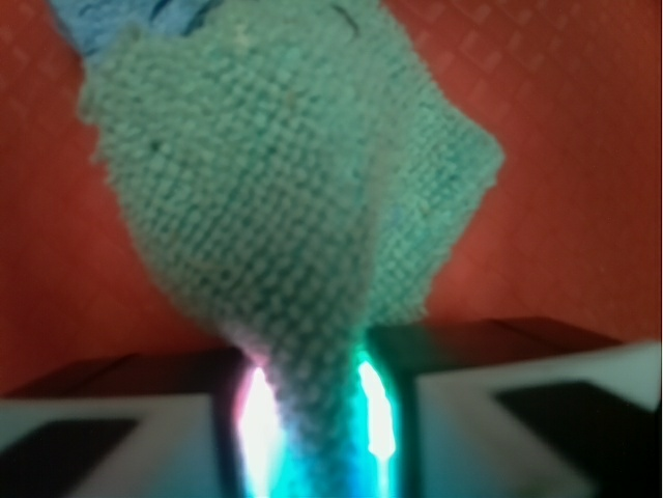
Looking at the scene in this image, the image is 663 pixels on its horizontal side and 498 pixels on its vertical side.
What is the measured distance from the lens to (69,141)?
6.9cm

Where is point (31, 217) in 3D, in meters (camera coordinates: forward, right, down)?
(0.069, -0.061, -0.008)

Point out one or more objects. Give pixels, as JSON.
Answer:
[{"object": "blue cloth", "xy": [150, 15]}]

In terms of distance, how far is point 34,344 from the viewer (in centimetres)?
7.0

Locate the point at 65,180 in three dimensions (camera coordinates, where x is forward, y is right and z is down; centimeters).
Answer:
(6.9, -5.3, -1.6)

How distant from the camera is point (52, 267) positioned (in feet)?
0.23

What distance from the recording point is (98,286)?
0.236 ft

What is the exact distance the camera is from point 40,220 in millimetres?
69

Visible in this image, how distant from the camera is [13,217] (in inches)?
2.68

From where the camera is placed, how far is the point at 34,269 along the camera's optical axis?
0.229ft

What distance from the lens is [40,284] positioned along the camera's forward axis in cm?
7.0
